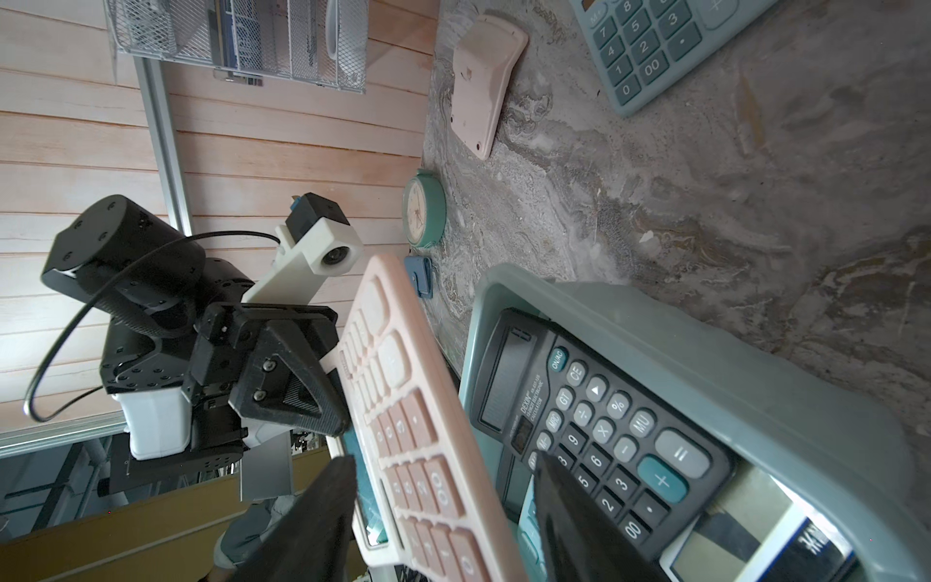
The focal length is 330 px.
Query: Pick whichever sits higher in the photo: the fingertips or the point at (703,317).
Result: The point at (703,317) is higher in the photo.
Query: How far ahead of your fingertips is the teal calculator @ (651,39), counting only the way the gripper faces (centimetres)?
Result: In the pointing direction, the distance still to close between the jaws and the teal calculator @ (651,39) is 23.5 centimeters.
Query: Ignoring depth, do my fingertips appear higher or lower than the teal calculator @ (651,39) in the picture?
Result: The fingertips are lower in the picture.
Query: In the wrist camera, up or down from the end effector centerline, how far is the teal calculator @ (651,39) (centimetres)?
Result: Seen from the wrist camera, the teal calculator @ (651,39) sits off the gripper axis vertically, at 13.4 centimeters up.
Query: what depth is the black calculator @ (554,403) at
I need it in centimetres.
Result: In this image, the depth of the black calculator @ (554,403) is roughly 22.9 centimeters.
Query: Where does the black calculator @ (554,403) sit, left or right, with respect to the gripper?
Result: To line up with the black calculator @ (554,403), the gripper must shift right.
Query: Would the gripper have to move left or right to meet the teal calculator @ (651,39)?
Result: Aligning the TCP with the teal calculator @ (651,39) requires a shift to the right.
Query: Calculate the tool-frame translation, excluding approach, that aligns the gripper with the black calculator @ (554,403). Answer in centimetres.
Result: In gripper coordinates, pointing the fingers straight at the black calculator @ (554,403) calls for a shift of 7.4 centimeters right and 8.3 centimeters down.
